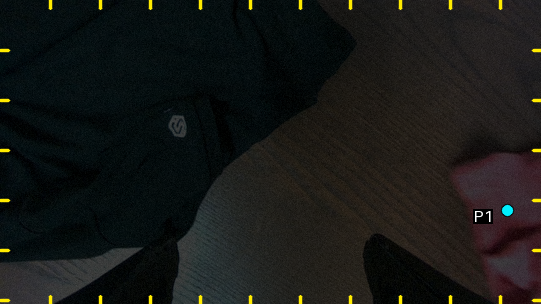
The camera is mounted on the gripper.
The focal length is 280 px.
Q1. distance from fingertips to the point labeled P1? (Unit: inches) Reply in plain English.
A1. I estimate 12.9 inches.

